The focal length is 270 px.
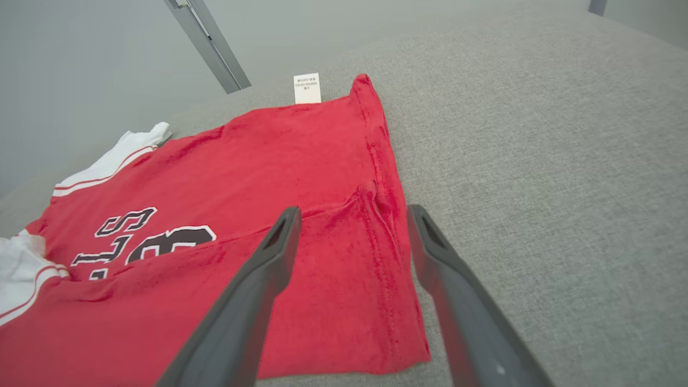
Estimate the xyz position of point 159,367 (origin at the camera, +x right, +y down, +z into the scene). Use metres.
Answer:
(-0.111, 0.106, 0.154)

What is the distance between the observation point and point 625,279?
0.391 feet

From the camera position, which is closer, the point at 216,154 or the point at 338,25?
the point at 216,154

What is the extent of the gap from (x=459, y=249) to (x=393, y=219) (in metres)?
0.041

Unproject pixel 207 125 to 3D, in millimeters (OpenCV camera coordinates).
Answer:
(-173, -85, 334)

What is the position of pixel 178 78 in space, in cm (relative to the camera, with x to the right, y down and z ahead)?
(-43.5, -30.0, 68.4)

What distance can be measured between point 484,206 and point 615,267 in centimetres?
6.6

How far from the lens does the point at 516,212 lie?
153 millimetres

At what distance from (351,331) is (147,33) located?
0.797m

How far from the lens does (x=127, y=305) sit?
188mm

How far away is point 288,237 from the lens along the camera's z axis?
9.1cm

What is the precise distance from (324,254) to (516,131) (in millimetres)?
161

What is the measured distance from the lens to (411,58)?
0.303 meters

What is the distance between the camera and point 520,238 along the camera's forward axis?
0.144 metres

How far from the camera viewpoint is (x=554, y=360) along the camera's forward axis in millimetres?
112

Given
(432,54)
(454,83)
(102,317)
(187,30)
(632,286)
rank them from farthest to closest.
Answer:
(187,30) > (432,54) > (454,83) > (102,317) > (632,286)

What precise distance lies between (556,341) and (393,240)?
3.38 inches

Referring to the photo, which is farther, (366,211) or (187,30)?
(187,30)

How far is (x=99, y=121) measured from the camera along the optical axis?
0.740 metres

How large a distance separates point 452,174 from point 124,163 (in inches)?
13.96

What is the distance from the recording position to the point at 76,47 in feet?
1.963

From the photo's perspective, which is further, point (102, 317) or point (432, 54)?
point (432, 54)

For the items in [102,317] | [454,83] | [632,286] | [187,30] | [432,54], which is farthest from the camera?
[187,30]
